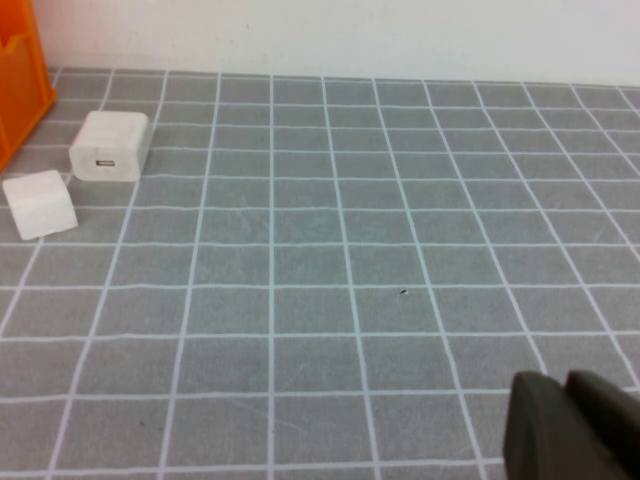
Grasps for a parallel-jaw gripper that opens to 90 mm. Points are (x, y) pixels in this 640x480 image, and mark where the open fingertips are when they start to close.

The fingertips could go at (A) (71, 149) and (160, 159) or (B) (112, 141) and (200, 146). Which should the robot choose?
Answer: A

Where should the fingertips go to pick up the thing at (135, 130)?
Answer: [[48, 163], [171, 164]]

